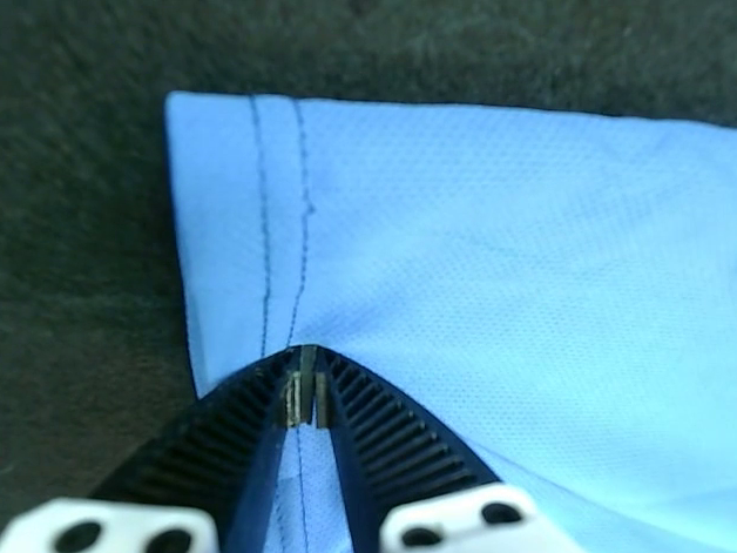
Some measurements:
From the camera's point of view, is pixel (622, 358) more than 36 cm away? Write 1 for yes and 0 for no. 0
